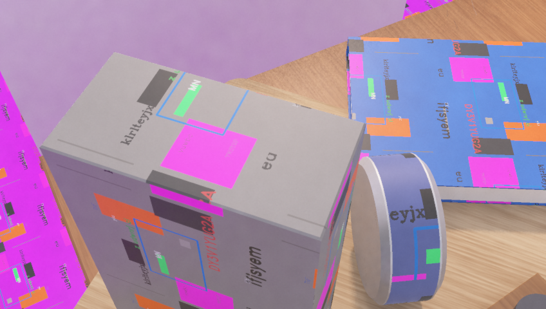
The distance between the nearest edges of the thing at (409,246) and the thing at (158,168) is 0.02m.
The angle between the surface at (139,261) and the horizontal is 90°.
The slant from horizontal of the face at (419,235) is 36°.
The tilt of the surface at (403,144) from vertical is 90°.
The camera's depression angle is 52°.
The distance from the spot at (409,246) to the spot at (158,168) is 0.15m.
